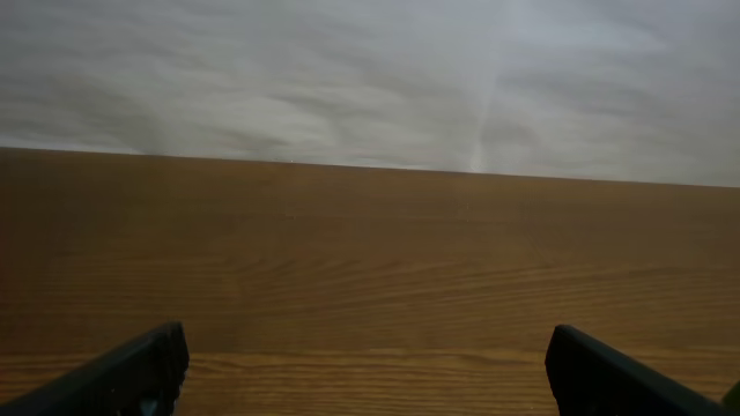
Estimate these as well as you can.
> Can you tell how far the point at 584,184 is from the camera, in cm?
About 68.0 centimetres.
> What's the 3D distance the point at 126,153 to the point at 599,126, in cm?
About 80.8 centimetres.
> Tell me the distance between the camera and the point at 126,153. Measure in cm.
About 61.6 centimetres.
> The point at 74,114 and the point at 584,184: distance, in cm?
About 86.6 centimetres.
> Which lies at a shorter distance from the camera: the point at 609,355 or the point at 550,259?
The point at 609,355.
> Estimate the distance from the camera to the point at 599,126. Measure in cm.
About 65.2 centimetres.
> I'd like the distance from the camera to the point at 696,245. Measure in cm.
About 51.7 centimetres.
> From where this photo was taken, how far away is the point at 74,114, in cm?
About 57.9 centimetres.
